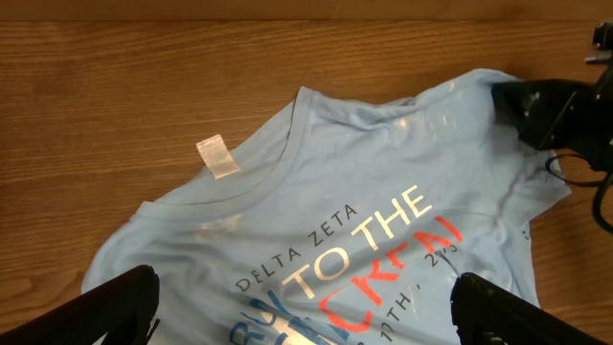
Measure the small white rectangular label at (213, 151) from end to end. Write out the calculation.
Physical size ≈ 4.4 cm
Edge pixels: (206, 139), (227, 174)
Size in pixels = sqrt((227 - 206)^2 + (174 - 139)^2) = 41 px
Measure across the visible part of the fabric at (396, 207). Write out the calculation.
Physical size ≈ 46.5 cm
Edge pixels: (138, 210), (550, 206)
Size in pixels = sqrt((550 - 138)^2 + (210 - 206)^2) = 412 px
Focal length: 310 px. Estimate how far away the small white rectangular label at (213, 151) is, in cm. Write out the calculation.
Depth = focal length * physical size / size in pixels = 310 * 4.4 / 41 = 33.3 cm
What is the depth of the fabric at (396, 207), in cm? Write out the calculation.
Depth = focal length * physical size / size in pixels = 310 * 46.5 / 412 = 35.0 cm
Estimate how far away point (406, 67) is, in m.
0.387
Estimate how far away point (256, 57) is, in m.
0.355
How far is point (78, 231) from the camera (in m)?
0.287
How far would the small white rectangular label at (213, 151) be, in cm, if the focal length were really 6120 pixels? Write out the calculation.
Depth = focal length * physical size / size in pixels = 6120 * 4.4 / 41 = 656.8 cm
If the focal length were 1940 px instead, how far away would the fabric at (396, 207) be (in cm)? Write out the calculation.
Depth = focal length * physical size / size in pixels = 1940 * 46.5 / 412 = 219.0 cm
